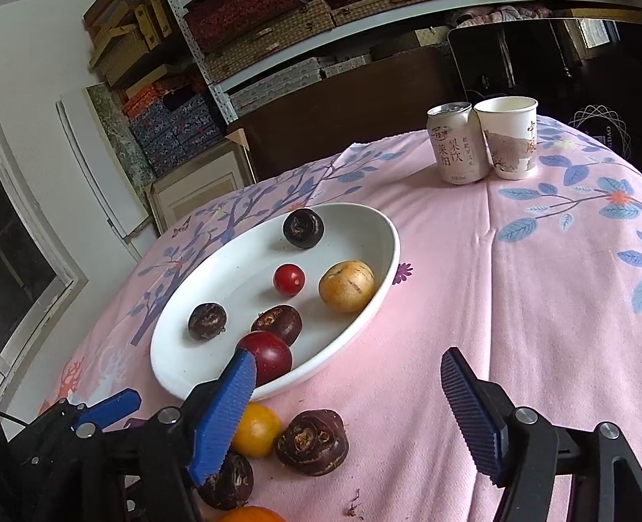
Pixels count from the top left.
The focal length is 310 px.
What is the depth separation between the point at x=373, y=425 and the paper cup at x=511, y=138, the farther of the two (cm)? Answer: Roughly 9.8 centimetres.
Need the camera-distance difference: the point at x=394, y=55 minus the drink can at x=458, y=143. (in cm) Answer: by 59.8 centimetres
Say which is more distant from the camera: the point at x=230, y=173 or the point at x=573, y=396. Answer: It's the point at x=230, y=173.
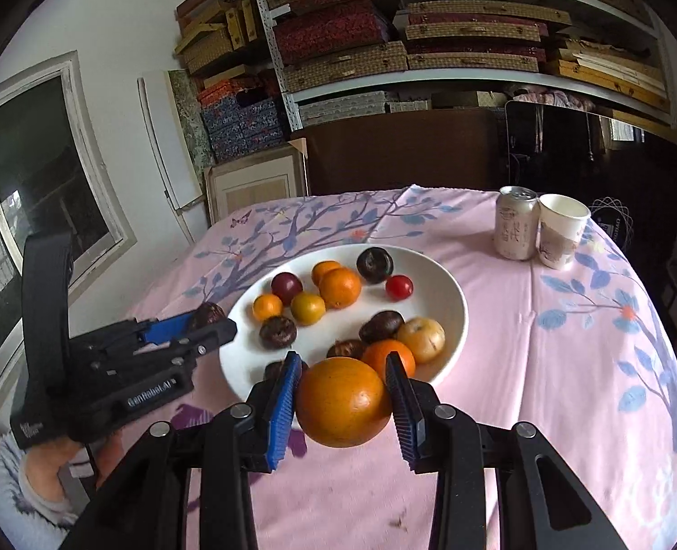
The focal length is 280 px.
What is the depth separation between the point at x=409, y=109 and the point at x=296, y=156, the farther of the two (cm)? Answer: Roughly 18.1 centimetres.
Need the camera-distance difference: the drink can at x=516, y=223 minus the pink patterned tablecloth at x=568, y=365. (in cm) Answer: by 11.7 centimetres
Say which is more distant from the camera: the paper cup at x=561, y=232 or the dark fruit at x=209, y=314. Answer: It's the paper cup.
